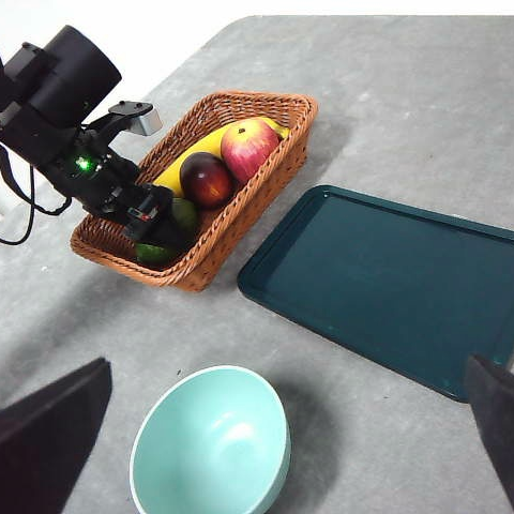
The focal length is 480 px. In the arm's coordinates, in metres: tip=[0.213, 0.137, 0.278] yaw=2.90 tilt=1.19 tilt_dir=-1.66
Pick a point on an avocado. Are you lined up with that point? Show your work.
Avocado: pixel (184, 214)
Where the gripper would land if lowered vertically: below the image
Offset right in the image ≈ -0.185 m
Offset up in the image ≈ 0.337 m
Image right, in the arm's axes = (cos(yaw), sin(yaw)) = (cos(2.90), sin(2.90)) = (-0.971, 0.239)
Image up, in the arm's axes = (-sin(yaw), cos(yaw)) = (-0.239, -0.971)
Move = offset right * image right + offset up * image up = -0.185 * (-0.971, 0.239) + 0.337 * (-0.239, -0.971) = (0.099, -0.371) m
New position = tip + move = (0.213, 0.137) + (0.099, -0.371) = (0.312, -0.234) m
Distance to move = sqrt(0.099^2 + (-0.371)^2) = 0.384 m
Lined up (within 0.02 m)? 0.384 >= 0.02, so no
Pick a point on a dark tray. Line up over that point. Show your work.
Dark tray: pixel (397, 278)
Where the gripper would land if lowered vertically: below the image
Offset right in the image ≈ 0.018 m
Offset up in the image ≈ 0.232 m
Image right, in the arm's axes = (cos(yaw), sin(yaw)) = (cos(2.90), sin(2.90)) = (-0.971, 0.239)
Image up, in the arm's axes = (-sin(yaw), cos(yaw)) = (-0.239, -0.971)
Move = offset right * image right + offset up * image up = 0.018 * (-0.971, 0.239) + 0.232 * (-0.239, -0.971) = (-0.073, -0.221) m
New position = tip + move = (0.213, 0.137) + (-0.073, -0.221) = (0.140, -0.084) m
Distance to move = sqrt((-0.073)^2 + (-0.221)^2) = 0.233 m
Lined up before moving (within 0.02 m)? 0.233 >= 0.02, so no
